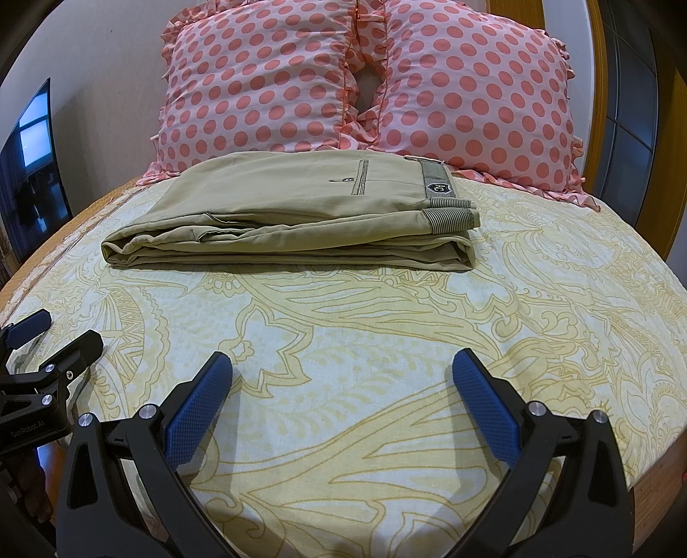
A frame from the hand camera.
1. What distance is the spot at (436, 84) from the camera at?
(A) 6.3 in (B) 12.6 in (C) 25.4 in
B
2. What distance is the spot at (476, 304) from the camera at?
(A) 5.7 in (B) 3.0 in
A
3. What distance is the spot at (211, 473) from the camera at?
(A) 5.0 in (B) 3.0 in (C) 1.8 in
B
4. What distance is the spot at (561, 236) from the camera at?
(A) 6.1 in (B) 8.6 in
B
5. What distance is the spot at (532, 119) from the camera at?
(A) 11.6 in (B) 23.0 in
A
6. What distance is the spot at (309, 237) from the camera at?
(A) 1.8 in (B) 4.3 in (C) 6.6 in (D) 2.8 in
C
